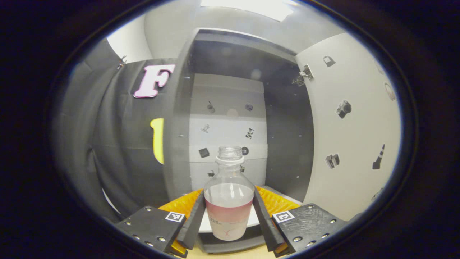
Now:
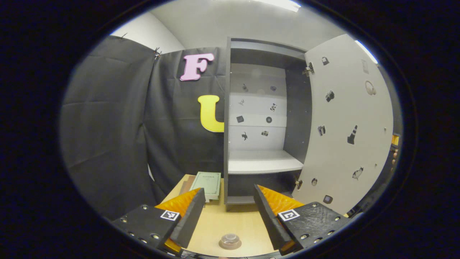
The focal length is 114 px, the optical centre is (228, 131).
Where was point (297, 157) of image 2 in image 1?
[289, 194]
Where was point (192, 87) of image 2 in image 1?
[145, 107]
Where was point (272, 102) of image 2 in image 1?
[248, 127]
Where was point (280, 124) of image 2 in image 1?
[259, 155]
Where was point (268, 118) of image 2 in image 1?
[243, 149]
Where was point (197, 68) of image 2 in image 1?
[156, 82]
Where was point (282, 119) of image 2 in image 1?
[261, 148]
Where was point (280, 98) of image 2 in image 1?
[258, 121]
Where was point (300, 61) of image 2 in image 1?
[291, 65]
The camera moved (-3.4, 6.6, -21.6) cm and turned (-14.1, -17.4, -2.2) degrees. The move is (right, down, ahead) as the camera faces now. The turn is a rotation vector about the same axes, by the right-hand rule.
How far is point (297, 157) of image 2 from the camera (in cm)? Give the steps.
In image 1: (289, 194)
Lens distortion: too large to triangulate
Depth ~ 54.0 cm
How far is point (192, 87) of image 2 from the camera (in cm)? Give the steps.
In image 1: (145, 107)
Lens distortion: too large to triangulate
Depth ~ 87.2 cm
